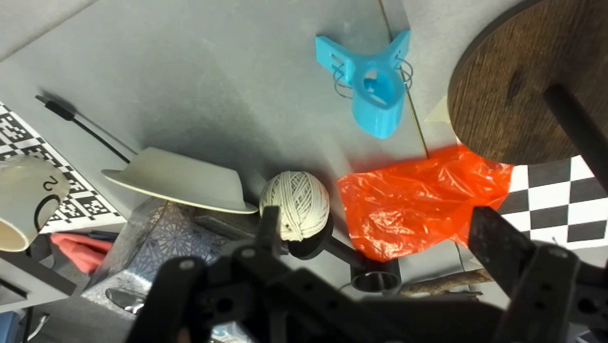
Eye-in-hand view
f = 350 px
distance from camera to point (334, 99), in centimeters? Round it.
Its depth is about 34 centimeters.

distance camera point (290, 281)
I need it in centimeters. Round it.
Depth: 9 centimeters.

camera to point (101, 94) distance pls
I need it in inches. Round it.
Somewhere near 14 inches.

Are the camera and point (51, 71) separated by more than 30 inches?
no

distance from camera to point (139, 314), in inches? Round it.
I'd estimate 4 inches.

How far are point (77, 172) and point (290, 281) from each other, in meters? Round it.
About 0.46 meters.

